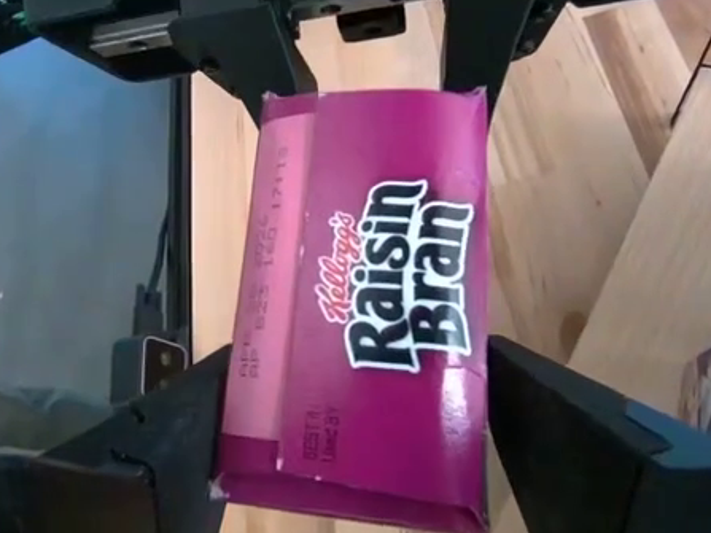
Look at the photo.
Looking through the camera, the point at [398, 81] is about 0.403 m away.
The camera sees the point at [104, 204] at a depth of 1.590 m.
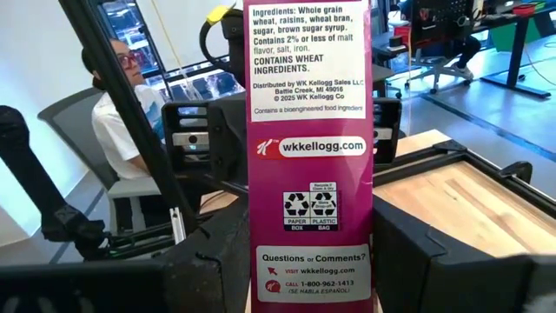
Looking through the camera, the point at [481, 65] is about 3.672 m away.
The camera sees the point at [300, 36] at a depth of 0.090 m.
